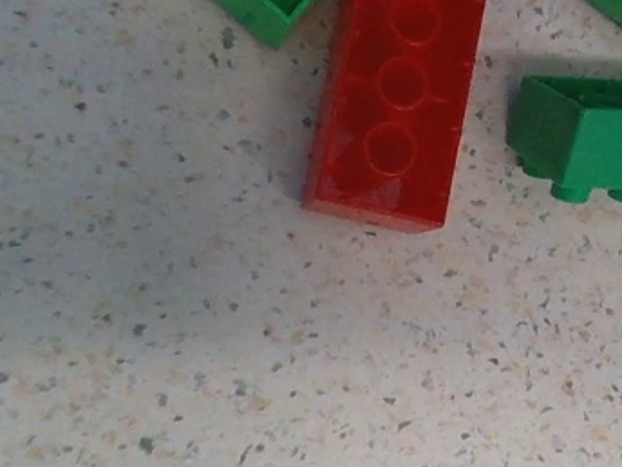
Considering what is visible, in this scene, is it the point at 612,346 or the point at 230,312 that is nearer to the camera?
the point at 230,312

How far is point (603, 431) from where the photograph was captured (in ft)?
0.64

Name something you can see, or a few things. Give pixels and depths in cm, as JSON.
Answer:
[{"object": "red lego", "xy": [400, 80], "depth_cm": 17.2}]

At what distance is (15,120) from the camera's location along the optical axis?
171 mm

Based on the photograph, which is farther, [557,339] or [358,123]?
[557,339]

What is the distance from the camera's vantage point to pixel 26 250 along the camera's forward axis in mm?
168

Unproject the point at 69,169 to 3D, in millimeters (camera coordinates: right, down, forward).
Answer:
(-60, -16, 172)

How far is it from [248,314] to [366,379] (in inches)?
1.39

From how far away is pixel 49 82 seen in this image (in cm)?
17.3

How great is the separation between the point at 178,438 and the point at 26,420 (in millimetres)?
37

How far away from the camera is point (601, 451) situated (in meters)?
0.20

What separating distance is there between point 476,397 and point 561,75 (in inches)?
3.62

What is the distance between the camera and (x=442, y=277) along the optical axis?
190 mm

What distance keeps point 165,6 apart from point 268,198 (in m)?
0.06

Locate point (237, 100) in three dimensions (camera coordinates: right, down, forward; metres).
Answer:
(-0.019, -0.034, 0.183)

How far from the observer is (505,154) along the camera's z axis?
0.20 meters

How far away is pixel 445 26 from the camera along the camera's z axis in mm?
175
